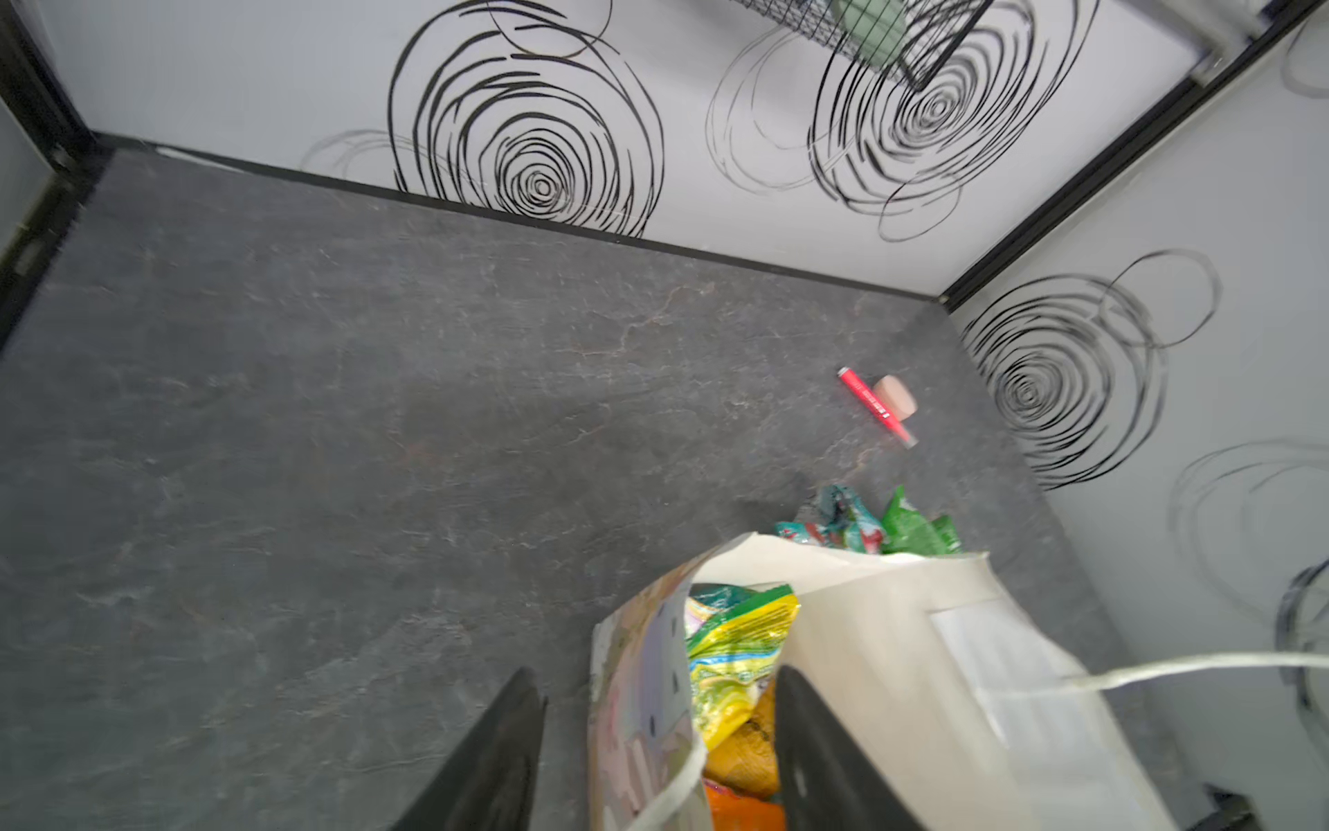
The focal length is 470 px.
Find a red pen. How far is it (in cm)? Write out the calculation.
Pixel: (846, 373)
Edges: (841, 369), (913, 446)
Apparent size = √((913 - 841)² + (446 - 369)²) = 105 px
Physical size ≈ 13.6 cm
Depth = focal length × physical size / apparent size = 470 × 13.6 / 105 = 60.9 cm
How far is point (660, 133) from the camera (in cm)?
55.6
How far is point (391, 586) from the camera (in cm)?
34.3
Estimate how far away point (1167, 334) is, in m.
0.62
